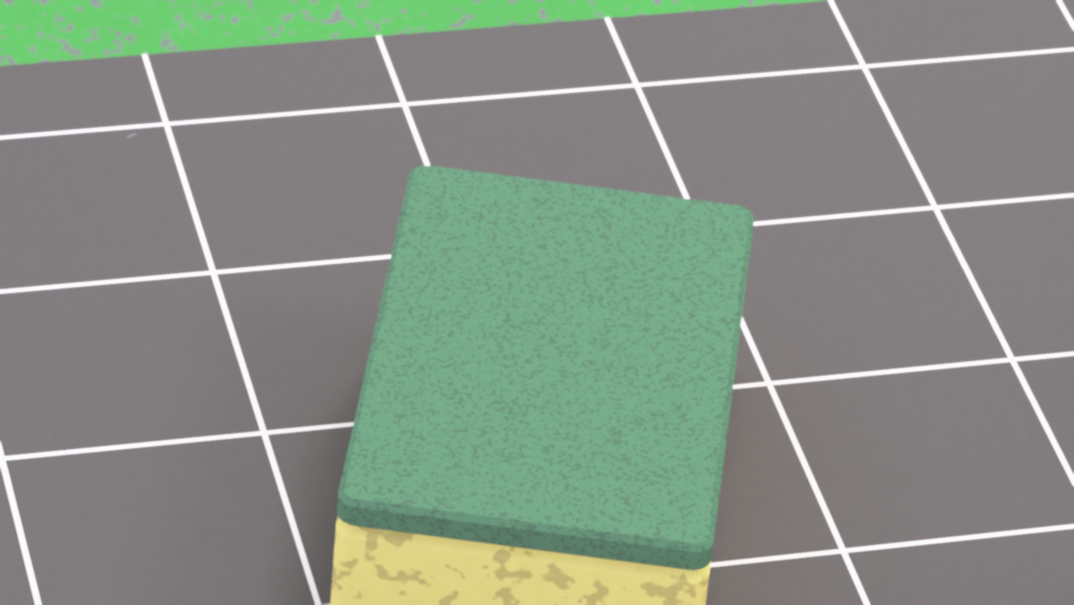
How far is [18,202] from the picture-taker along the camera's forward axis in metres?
0.952

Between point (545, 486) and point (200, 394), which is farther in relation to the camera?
point (200, 394)

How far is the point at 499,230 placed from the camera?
89.2 centimetres

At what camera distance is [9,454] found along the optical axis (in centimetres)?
89.2

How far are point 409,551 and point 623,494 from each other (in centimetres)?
3.8

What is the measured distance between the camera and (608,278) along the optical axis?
2.897 feet

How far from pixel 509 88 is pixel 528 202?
0.323ft

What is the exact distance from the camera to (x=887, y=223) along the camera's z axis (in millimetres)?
968

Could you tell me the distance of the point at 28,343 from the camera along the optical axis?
918mm

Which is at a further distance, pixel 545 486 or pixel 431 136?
pixel 431 136

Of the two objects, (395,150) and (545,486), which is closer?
(545,486)

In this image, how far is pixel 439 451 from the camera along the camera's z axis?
0.841 m

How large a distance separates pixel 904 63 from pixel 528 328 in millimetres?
170

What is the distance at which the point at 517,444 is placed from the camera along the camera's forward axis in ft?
2.770

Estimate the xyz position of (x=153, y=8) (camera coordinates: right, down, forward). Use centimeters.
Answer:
(-17.1, -13.1, 219.6)

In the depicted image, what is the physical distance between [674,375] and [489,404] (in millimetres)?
34

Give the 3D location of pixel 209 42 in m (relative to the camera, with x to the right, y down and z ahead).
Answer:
(-0.145, -0.115, 2.178)
